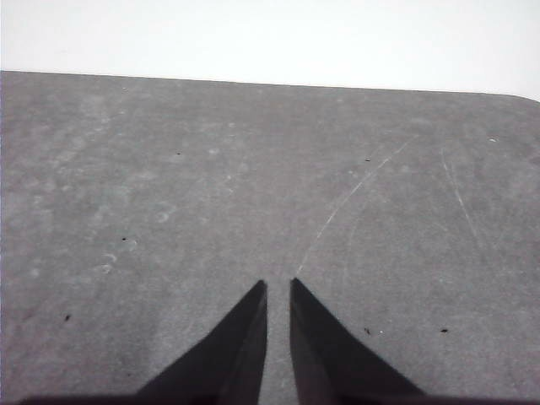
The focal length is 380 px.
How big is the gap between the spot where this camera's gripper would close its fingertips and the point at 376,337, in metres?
0.15

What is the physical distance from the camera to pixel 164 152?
446mm

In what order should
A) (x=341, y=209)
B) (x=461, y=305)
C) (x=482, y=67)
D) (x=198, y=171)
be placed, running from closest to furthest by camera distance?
1. (x=461, y=305)
2. (x=341, y=209)
3. (x=198, y=171)
4. (x=482, y=67)

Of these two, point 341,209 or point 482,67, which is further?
point 482,67

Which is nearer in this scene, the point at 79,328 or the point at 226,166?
the point at 79,328

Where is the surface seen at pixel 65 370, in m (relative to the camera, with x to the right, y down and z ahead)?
(-0.121, 0.097, 0.218)

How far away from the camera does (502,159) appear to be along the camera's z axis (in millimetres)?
480

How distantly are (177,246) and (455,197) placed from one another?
284 mm

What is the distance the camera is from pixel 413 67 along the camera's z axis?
2.153 ft

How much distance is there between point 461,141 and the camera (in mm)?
521

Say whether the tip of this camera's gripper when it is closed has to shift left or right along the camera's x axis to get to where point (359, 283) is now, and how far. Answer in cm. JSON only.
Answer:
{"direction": "right", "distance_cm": 6.2}

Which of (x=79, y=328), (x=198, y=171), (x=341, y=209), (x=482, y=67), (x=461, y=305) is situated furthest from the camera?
(x=482, y=67)

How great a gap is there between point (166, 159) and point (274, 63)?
0.32 m

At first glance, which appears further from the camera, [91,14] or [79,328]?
[91,14]

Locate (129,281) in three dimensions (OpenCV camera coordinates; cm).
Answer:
(-10.7, 5.8, 27.7)

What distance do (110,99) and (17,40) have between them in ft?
0.74

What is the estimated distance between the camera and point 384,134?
526 millimetres

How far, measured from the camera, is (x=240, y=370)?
0.08m

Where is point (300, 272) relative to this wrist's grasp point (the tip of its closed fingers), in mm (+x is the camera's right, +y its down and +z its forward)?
(18, 25, 171)

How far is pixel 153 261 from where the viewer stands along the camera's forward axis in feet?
0.97

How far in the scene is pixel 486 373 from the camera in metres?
0.23

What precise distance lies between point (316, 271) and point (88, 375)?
16.5cm

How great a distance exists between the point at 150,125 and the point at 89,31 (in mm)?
257

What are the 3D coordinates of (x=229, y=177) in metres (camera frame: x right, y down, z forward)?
(-0.051, -0.026, 0.407)

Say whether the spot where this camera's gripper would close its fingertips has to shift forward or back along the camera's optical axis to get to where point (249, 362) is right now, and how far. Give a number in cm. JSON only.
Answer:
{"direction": "back", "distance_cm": 3.5}

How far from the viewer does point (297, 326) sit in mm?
102

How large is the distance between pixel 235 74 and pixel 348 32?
202 mm
